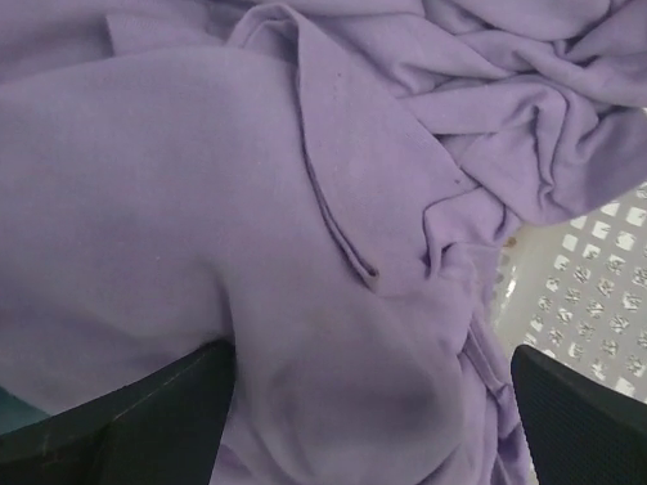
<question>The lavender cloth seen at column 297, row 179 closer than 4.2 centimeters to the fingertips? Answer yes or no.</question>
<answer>no</answer>
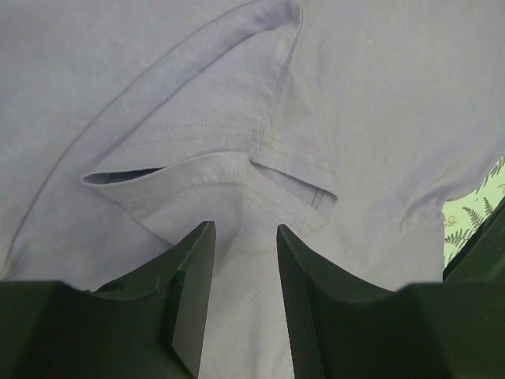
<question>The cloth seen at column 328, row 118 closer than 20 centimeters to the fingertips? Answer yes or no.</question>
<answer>yes</answer>
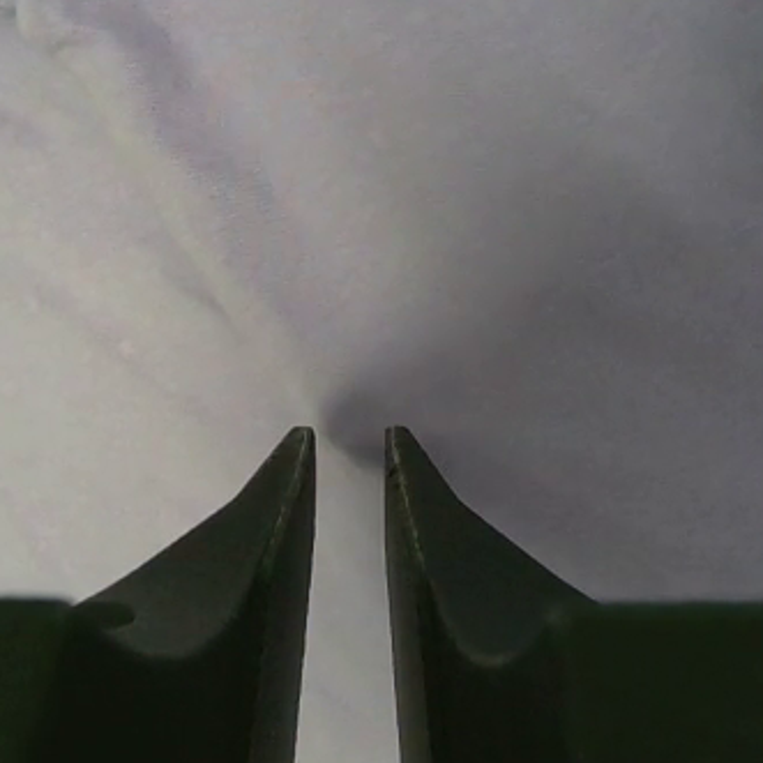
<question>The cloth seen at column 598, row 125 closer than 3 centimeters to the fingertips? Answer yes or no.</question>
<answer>no</answer>
